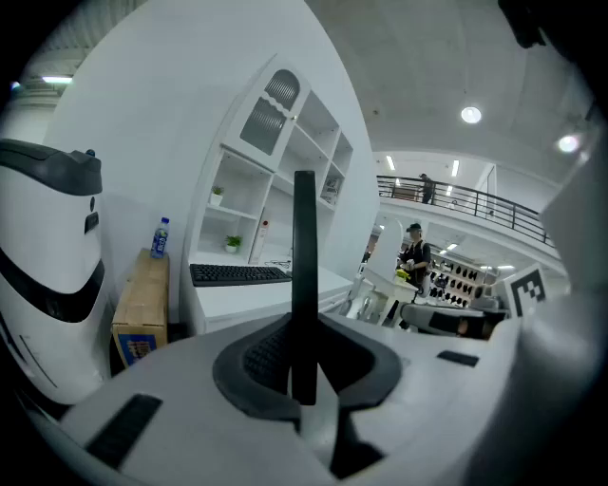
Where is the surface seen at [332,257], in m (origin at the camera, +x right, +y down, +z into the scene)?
(0.355, 0.183, 1.744)

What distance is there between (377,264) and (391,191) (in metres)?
3.46

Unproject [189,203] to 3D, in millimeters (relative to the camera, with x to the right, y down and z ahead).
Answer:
(-665, -231, 695)

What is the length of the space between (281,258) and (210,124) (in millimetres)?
1032

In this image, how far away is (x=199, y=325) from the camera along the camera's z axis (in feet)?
1.15

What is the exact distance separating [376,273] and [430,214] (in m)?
3.15

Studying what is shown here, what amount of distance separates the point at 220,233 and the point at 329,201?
905 millimetres

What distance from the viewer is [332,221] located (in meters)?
1.25

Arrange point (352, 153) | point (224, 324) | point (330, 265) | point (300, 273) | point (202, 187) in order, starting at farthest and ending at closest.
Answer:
1. point (330, 265)
2. point (352, 153)
3. point (202, 187)
4. point (224, 324)
5. point (300, 273)

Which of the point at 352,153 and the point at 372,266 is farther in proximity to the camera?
the point at 372,266

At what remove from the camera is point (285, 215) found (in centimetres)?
119.5

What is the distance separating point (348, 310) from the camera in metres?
2.49

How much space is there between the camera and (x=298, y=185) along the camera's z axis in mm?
106

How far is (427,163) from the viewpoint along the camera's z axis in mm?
3434

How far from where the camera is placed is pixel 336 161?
125.3 cm

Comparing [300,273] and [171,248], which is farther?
[171,248]

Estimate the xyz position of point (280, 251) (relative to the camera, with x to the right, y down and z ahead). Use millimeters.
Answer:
(-195, 70, 1225)

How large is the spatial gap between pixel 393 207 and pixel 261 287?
192.30 inches

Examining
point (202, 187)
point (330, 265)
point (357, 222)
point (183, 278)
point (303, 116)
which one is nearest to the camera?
point (202, 187)

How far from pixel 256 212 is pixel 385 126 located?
17.344 feet

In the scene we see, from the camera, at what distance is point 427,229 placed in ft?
11.24

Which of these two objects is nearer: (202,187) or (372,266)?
(202,187)

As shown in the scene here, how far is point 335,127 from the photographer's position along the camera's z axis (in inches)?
37.84
